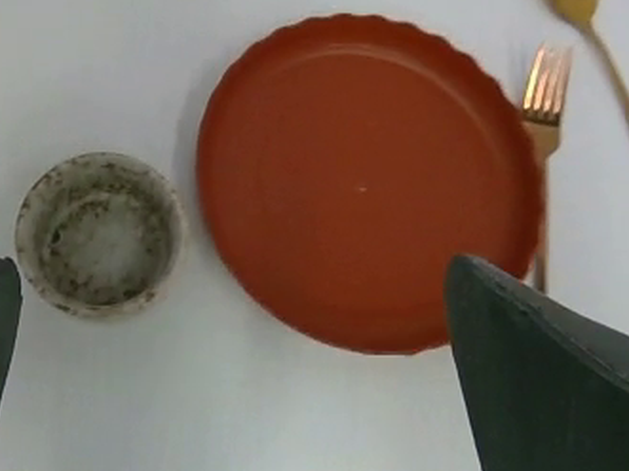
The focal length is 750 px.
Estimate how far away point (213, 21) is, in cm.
40.1
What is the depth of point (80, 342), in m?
0.334
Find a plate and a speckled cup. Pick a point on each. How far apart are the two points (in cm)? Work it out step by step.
Plate: pixel (363, 156), depth ≈ 38.1 cm
Speckled cup: pixel (103, 219), depth ≈ 34.7 cm
Gap in the image plane ≈ 13.1 cm
Depth gap = 38.1 - 34.7 = 3.4 cm
Straight-line distance = √(gap in the image plane² + depth gap²) = √(13.1² + 3.4²) = 13.5 cm
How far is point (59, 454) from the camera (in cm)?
31.7
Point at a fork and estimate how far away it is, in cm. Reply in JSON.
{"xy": [542, 109], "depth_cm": 40.2}
